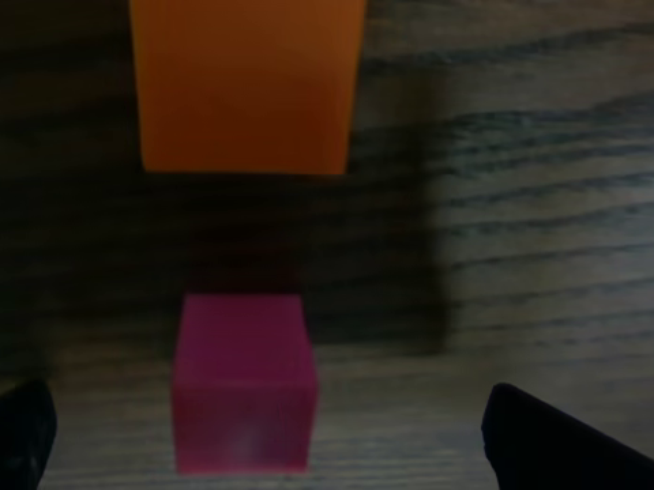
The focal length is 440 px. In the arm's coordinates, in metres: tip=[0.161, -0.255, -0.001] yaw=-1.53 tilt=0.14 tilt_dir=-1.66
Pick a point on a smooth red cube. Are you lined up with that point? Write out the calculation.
Smooth red cube: at (244, 366)
Spot straight below the gripper: (268, 409)
Gap right in the picture ~ -0.005 m
Gap up in the picture ~ 0.020 m
Picture right, in the arm's axes = (cos(yaw), sin(yaw)) = (cos(-1.53), sin(-1.53)) = (0.041, -0.999)
Picture up, in the arm's axes = (-sin(yaw), cos(yaw)) = (0.999, 0.041)
Move = gap right * picture right + gap up * picture up = -0.005 * (0.041, -0.999) + 0.020 * (0.999, 0.041) = (0.020, 0.006) m
Target = tip + move = (0.161, -0.255) + (0.020, 0.006) = (0.181, -0.249) m
Distance to move = sqrt(0.020**2 + 0.006**2) = 0.021 m
Lined up (within 0.02 m)? 0.021 >= 0.02, so no
